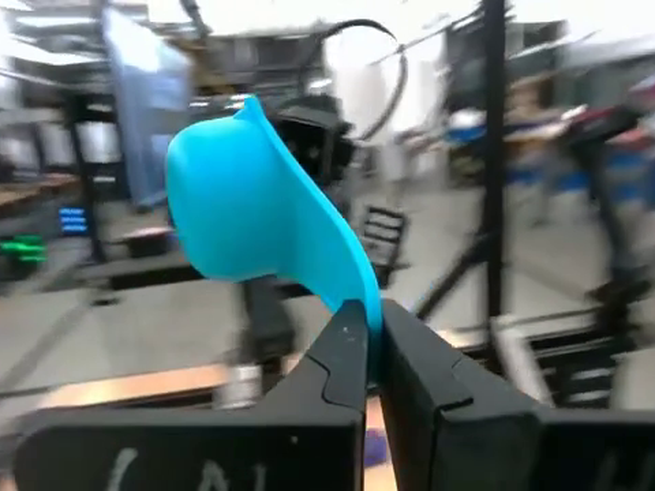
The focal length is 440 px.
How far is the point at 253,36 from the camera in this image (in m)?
4.485

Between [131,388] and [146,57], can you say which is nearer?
[131,388]

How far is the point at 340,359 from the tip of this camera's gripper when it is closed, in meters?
0.036

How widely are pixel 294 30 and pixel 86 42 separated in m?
2.036

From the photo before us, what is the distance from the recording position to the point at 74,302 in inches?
136.04

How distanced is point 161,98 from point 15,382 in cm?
207.7

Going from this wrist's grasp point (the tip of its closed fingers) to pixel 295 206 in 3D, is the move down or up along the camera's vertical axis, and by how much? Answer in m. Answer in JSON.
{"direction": "up", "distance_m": 0.032}

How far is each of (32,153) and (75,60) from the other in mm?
1117

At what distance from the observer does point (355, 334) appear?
84mm

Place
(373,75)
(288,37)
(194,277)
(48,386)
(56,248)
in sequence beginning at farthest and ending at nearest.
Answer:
1. (56,248)
2. (288,37)
3. (373,75)
4. (48,386)
5. (194,277)

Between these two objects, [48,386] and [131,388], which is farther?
[48,386]

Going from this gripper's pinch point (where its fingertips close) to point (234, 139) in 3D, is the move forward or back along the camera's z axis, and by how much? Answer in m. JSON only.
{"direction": "forward", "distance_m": 0.028}

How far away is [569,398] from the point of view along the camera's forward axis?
29.40 inches

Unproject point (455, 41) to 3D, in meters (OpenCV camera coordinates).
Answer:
(1.201, -1.921, 4.169)

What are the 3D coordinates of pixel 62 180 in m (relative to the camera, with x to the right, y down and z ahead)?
(-2.926, -0.713, 4.820)

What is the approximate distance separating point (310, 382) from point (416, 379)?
0.053ft

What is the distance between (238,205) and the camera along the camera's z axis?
0.443 ft

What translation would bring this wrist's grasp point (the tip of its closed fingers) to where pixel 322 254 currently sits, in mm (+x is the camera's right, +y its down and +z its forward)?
(-11, -18, 13)

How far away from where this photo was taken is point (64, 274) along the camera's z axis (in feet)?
13.814

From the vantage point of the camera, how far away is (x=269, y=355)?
26.02 inches

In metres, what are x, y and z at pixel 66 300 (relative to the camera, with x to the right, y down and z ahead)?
(-2.097, 0.444, 3.500)

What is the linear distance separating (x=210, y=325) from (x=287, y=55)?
304.7cm

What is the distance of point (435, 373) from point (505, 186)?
2.074ft

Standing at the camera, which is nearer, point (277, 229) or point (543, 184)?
point (277, 229)

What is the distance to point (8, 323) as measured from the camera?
3.118 metres

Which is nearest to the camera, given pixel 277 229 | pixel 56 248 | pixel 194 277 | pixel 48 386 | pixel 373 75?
pixel 277 229

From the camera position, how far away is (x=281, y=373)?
2.239ft
